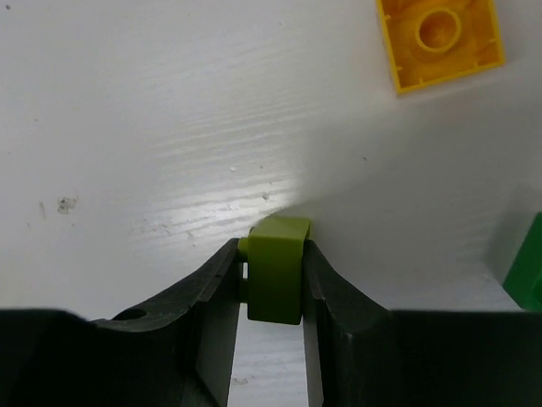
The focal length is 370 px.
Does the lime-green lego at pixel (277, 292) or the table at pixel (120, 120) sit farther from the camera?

table

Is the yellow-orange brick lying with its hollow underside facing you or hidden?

Its hollow underside is facing me.

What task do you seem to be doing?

Picking up or placing toy bricks

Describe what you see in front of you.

A dark two-fingered gripper reaches in from the bottom of the view with a lime-green toy brick between its fingers. Below is a pale, scuffed surface with a few specks and marks on it. A yellow-orange brick sits at the top right, and part of a green object shows at the right edge.

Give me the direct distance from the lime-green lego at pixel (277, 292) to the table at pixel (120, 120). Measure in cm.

10.5

